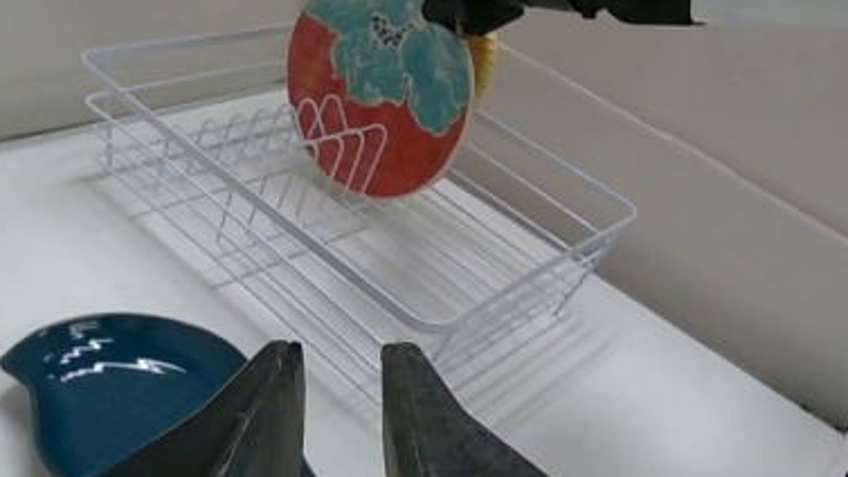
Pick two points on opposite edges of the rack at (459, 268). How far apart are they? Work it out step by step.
True size ≈ 46.5 cm
Opposite edges: (141, 43), (540, 328)
Apparent size = √((540 - 141)² + (328 - 43)²) = 490 px
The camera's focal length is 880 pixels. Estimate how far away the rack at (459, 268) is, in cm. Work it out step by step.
Distance from the camera = focal length × true size / apparent size = 880 × 46.5 / 490 = 83.5 cm
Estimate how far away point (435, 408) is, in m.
0.108
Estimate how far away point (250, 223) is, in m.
0.794
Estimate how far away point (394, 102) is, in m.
0.816
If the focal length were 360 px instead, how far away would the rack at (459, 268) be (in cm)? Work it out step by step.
Distance from the camera = focal length × true size / apparent size = 360 × 46.5 / 490 = 34.2 cm
